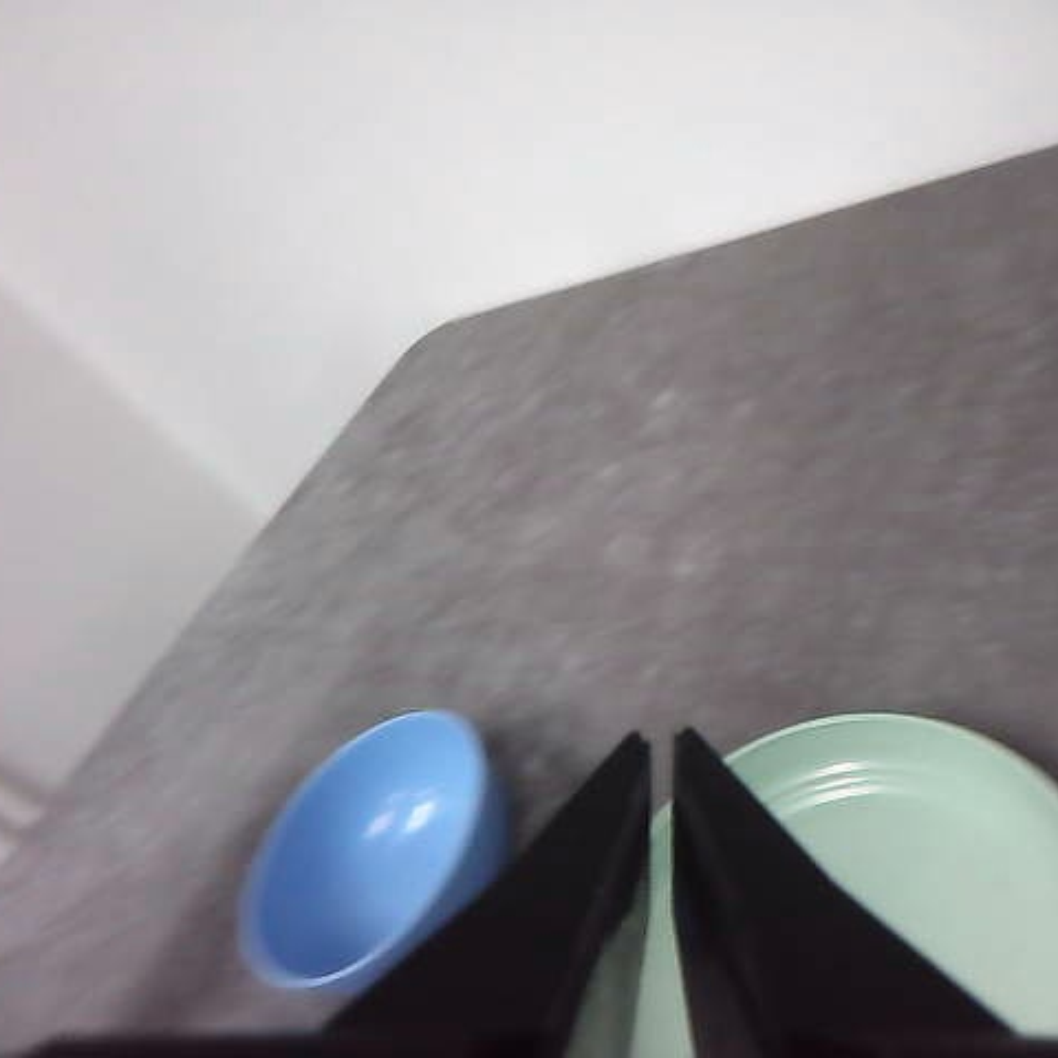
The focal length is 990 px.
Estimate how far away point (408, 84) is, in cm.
82.9
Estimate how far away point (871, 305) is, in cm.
64.7
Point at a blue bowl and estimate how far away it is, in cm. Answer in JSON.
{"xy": [369, 849], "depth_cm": 52.1}
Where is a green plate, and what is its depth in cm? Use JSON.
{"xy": [946, 880], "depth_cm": 35.5}
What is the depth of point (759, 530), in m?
0.551
